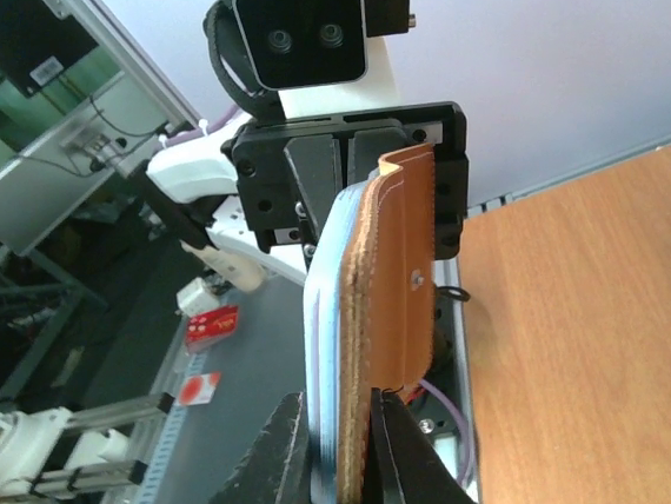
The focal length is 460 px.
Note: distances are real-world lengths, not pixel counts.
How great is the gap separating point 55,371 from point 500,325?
354.5 centimetres

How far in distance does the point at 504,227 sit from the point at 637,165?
177mm

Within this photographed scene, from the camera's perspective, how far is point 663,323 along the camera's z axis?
1.421 ft

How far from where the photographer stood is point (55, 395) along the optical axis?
306.2 cm

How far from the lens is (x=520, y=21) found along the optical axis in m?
0.567

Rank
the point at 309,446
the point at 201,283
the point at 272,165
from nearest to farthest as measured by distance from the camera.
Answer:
the point at 309,446, the point at 272,165, the point at 201,283

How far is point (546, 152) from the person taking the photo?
2.250 ft

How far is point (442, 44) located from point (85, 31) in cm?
55.6

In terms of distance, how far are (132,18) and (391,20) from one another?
0.588m

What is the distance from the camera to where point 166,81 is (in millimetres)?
674

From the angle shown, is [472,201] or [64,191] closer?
[472,201]

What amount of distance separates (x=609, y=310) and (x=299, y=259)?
1.059ft

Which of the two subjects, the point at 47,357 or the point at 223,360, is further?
the point at 47,357

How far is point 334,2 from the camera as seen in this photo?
152 millimetres

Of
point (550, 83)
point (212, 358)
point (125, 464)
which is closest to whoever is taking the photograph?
point (550, 83)

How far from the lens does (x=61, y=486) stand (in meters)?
0.752

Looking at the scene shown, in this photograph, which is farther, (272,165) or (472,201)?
(472,201)

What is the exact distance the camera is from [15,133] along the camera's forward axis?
12.371ft

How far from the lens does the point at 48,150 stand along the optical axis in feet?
2.504

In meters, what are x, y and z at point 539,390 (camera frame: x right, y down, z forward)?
(0.203, 0.137, 0.456)

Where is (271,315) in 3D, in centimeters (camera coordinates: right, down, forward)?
(-10.9, 10.8, 79.2)

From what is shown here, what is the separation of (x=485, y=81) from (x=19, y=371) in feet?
11.448

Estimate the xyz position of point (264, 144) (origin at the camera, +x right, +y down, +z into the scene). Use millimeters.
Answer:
(-29, -43, 186)
